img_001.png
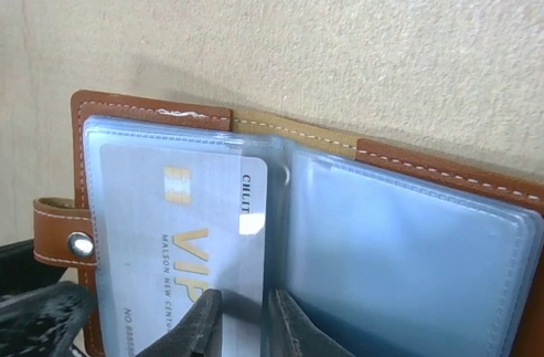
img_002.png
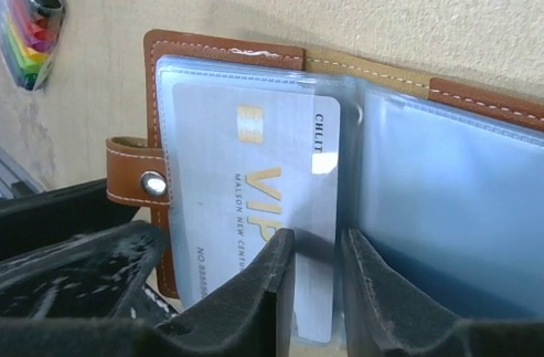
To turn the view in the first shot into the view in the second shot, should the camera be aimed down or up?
down
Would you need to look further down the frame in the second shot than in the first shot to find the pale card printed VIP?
no
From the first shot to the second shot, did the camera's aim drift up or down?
down
